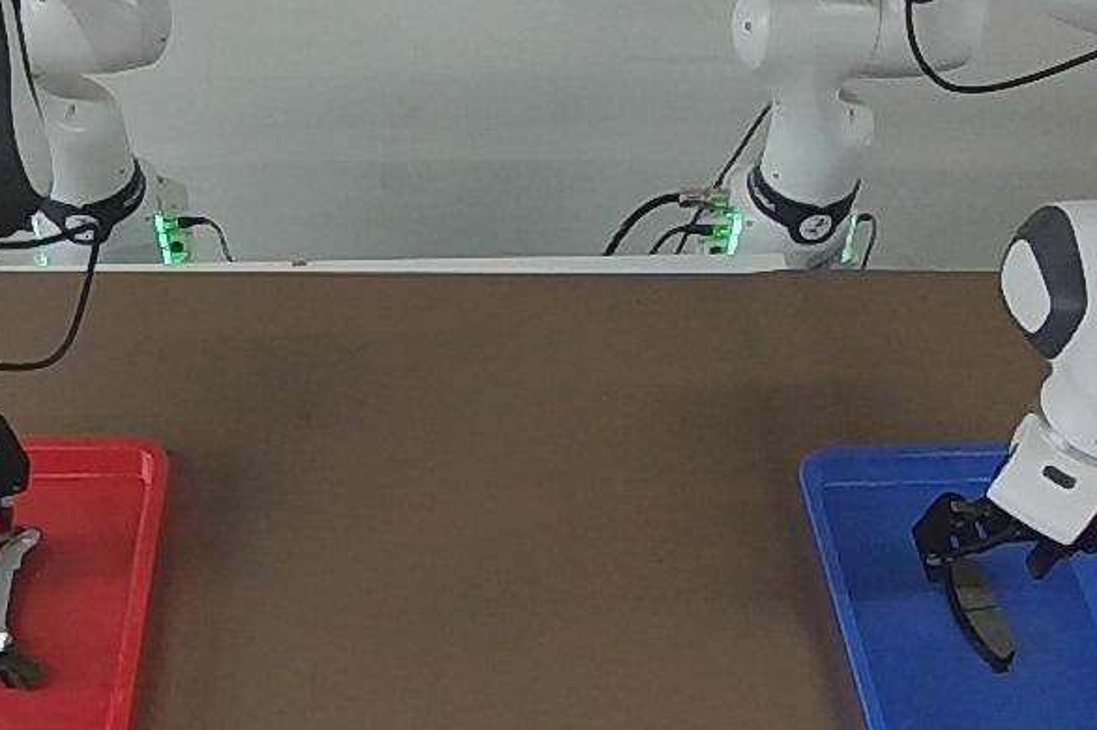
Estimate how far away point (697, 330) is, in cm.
120.7
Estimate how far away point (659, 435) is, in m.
1.123
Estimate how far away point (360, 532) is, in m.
1.048
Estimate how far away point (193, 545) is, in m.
1.037
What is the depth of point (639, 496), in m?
1.078
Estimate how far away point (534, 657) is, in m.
0.979
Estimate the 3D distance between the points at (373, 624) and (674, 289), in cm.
51.9
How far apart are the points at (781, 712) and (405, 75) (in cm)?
120.4
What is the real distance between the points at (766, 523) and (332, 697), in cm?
43.1
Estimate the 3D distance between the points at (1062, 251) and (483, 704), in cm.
54.1
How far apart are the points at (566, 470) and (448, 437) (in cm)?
11.9
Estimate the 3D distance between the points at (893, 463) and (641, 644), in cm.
31.1
